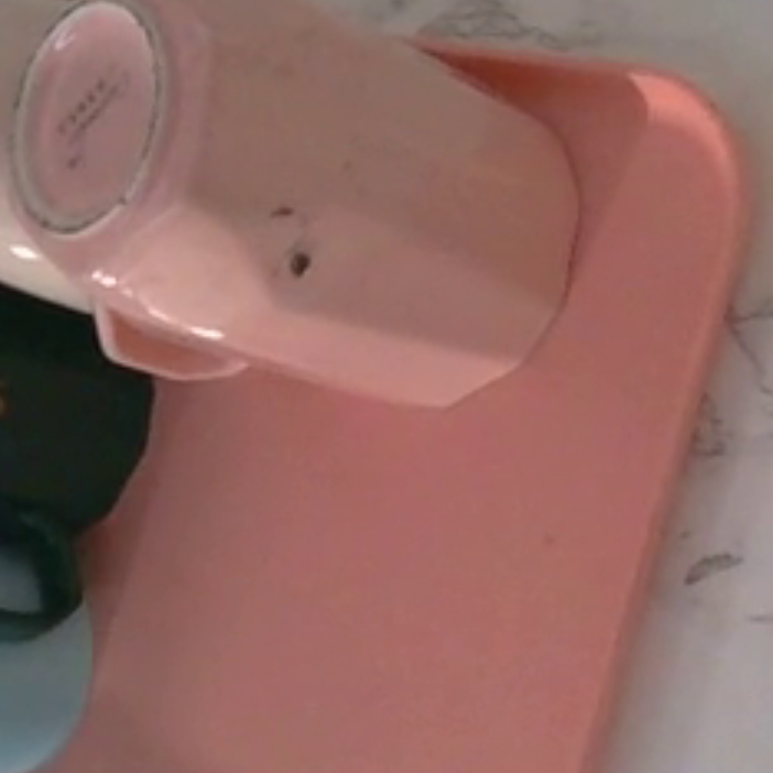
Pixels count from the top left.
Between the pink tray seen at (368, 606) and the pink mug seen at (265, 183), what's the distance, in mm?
about 135 mm

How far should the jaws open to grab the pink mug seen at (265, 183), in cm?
about 7.4 cm

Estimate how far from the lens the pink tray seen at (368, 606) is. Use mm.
about 346 mm

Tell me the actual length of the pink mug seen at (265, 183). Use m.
about 0.126 m

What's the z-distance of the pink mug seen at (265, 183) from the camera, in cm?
about 24.5 cm

